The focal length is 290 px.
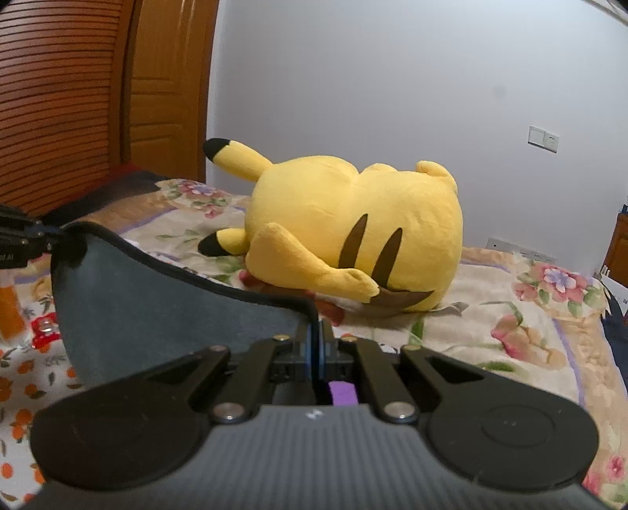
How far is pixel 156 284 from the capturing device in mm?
176

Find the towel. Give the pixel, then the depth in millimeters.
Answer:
[157,310], 175 millimeters

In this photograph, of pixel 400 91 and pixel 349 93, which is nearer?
pixel 400 91

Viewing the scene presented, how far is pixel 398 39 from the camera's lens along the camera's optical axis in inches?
44.62

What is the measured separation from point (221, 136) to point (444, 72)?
142.9 centimetres

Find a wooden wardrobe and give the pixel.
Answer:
(79, 98)

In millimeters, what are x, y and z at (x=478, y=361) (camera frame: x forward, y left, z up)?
(364, -243, -155)

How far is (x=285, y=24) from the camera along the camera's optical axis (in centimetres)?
130.8

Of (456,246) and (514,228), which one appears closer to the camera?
(456,246)

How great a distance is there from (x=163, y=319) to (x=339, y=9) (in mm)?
1738

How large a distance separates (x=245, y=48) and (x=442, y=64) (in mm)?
1189

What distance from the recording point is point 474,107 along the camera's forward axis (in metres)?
1.126

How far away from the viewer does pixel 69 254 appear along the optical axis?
175 millimetres

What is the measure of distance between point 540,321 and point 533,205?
1036 mm

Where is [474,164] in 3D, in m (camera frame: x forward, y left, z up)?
(1.236, -0.789, 0.461)

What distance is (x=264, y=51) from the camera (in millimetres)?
1425

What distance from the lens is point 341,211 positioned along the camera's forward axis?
453 millimetres

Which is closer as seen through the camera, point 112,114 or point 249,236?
point 249,236

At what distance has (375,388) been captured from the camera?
0.064 metres
